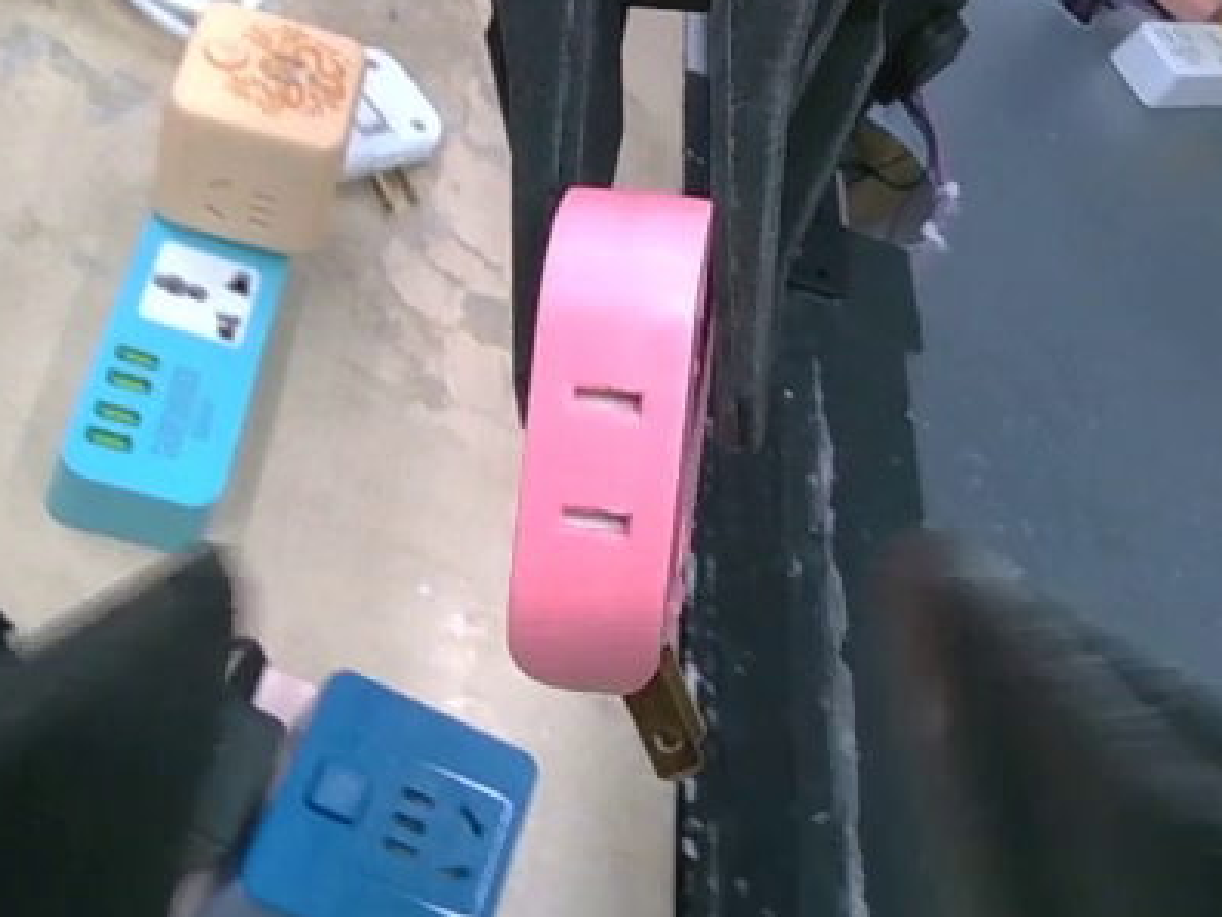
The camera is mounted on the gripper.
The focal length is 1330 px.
For someone facing the lens head-on, which arm, right or left, would have to reach across their body to touch the adapter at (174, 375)?
Answer:
Left
Using top-left origin pixel coordinates, which of the adapter or the blue cube at (356, 909) has the minimum vertical coordinate?
Answer:
The adapter
Which side of the photo, top or bottom, should a crop start from so that the blue cube at (356, 909) disappears before the adapter?
Answer:
Bottom
When adding a border on one side to centre the blue cube at (356, 909), which side gets the border, left or right?
Answer:
Left
